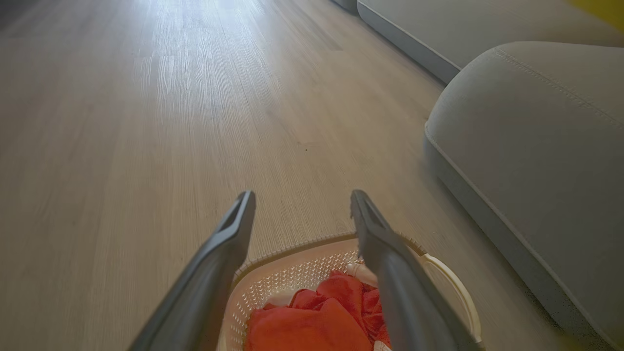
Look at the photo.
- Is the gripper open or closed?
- It is open.
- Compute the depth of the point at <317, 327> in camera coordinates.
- ~325 millimetres.
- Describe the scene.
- A light-colored basket with small holes sits on a wood-look floor, holding crumpled red fabric. Two gray gripper fingers reach in from the bottom of the view, above the basket. A gray upholstered sofa runs along the right side.
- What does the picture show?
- A gripper is positioned over a perforated basket of red fabric on a wood-look floor beside a gray sofa.
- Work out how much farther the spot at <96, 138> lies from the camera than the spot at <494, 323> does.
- ~196 millimetres.
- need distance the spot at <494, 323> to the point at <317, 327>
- ~362 millimetres.
